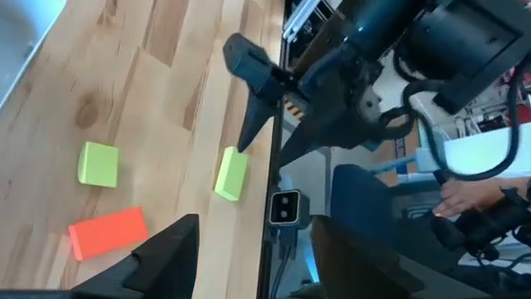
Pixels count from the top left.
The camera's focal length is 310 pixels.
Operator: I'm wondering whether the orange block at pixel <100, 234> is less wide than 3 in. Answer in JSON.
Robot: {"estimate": true}
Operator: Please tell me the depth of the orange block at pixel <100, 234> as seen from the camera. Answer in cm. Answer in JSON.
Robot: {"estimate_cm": 26.0}
